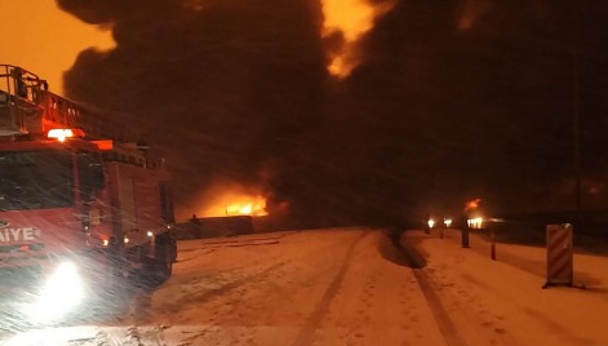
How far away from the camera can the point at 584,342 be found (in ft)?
27.5

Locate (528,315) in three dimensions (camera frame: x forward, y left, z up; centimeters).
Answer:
(1030, -321, -204)

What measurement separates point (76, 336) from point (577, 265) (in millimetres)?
11534

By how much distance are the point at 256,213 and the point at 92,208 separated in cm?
3919

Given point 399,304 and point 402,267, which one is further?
point 402,267

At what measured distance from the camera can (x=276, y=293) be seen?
13602mm

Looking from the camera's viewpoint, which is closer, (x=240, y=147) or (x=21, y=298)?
(x=21, y=298)

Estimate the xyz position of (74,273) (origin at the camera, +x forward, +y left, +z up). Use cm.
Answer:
(1193, 376, -164)

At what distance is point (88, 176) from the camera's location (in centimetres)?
1244

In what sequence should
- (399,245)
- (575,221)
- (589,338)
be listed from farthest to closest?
(575,221), (399,245), (589,338)

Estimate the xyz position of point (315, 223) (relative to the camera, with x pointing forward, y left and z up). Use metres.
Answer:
(54.04, -0.87, -3.81)

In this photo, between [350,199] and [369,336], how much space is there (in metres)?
48.8

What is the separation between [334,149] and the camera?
2236 inches

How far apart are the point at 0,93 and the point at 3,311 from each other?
3.79m

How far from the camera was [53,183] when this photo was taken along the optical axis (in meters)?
12.1

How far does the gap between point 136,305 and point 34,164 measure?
9.89 feet

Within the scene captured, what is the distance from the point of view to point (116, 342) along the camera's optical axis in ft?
30.1

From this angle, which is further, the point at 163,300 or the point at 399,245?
the point at 399,245

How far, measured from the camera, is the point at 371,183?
58005 mm

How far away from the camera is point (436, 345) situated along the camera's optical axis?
8451 millimetres

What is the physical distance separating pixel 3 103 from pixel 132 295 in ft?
14.4

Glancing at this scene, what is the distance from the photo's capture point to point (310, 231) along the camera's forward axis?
39.8 metres

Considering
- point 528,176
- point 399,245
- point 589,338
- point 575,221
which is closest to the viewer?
point 589,338
